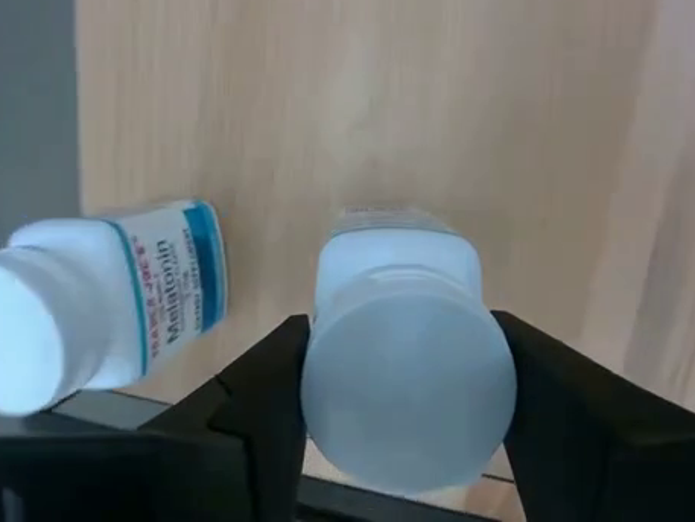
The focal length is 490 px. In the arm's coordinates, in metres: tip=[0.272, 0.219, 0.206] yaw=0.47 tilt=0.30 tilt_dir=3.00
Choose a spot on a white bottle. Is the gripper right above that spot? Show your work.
White bottle: pixel (399, 353)
Where the gripper would land: (394, 339)
Gap right in the image ~ 0.005 m
Gap up in the image ~ 0.008 m, ignoring height (the point only appears below the landing spot because of the viewpoint)
Image right, in the arm's axes = (cos(yaw), sin(yaw)) = (cos(0.47), sin(0.47)) = (0.892, 0.453)
Image up, in the arm's axes = (-sin(yaw), cos(yaw)) = (-0.453, 0.892)
Move = gap right * image right + gap up * image up = 0.005 * (0.892, 0.453) + 0.008 * (-0.453, 0.892) = (0.001, 0.009) m
Goal = tip + move = (0.272, 0.219) + (0.001, 0.009) = (0.273, 0.228) m
Length of the move = sqrt(0.001**2 + 0.009**2) = 0.009 m
Lined up (within 0.02 m)? 0.009 < 0.02, so yes
